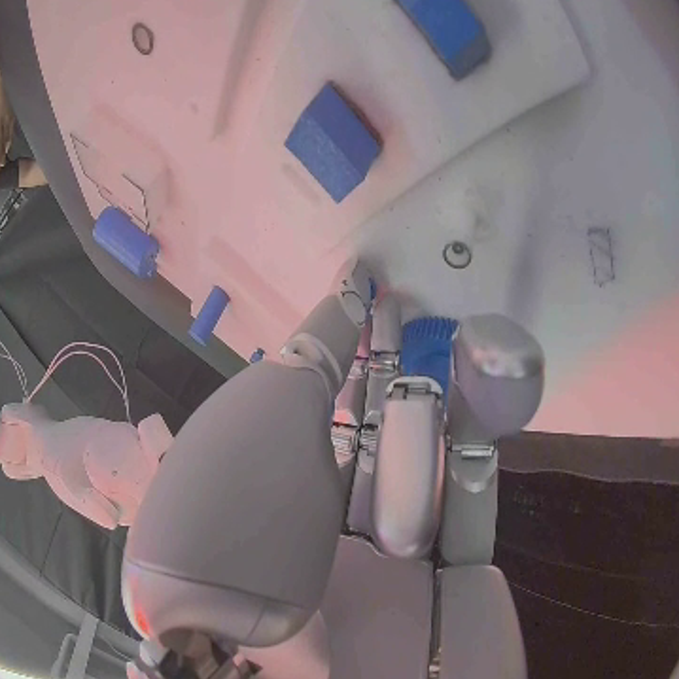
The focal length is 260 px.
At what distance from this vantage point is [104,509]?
18.6 cm

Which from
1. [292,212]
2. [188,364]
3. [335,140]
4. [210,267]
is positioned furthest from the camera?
[188,364]

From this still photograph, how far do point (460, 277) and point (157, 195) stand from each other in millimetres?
170

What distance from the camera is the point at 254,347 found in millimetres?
250

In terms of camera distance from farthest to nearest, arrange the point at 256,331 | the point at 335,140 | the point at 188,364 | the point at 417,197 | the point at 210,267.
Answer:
the point at 188,364
the point at 256,331
the point at 210,267
the point at 417,197
the point at 335,140

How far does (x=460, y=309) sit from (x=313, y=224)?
7.6 cm

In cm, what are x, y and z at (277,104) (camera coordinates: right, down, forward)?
(-1.8, -6.5, 7.3)

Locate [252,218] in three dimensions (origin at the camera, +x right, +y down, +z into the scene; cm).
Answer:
(-4.5, -5.4, 12.8)

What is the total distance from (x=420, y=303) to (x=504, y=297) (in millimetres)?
41

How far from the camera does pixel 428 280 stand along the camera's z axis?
116mm

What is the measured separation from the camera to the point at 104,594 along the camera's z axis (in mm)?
566

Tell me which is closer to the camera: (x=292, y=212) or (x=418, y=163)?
(x=418, y=163)

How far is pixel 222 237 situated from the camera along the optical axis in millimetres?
152

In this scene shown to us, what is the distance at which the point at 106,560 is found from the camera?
62.3 centimetres

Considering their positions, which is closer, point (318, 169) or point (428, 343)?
point (318, 169)

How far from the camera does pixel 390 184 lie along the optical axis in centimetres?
8.1

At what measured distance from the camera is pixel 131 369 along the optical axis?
0.827 m

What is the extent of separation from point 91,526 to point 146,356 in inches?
26.86

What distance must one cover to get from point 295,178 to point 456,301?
3.26 inches

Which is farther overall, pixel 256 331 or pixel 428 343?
pixel 256 331

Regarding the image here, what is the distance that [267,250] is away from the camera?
14.6 centimetres

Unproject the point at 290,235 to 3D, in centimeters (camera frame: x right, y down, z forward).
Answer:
(-2.4, -4.3, 12.7)
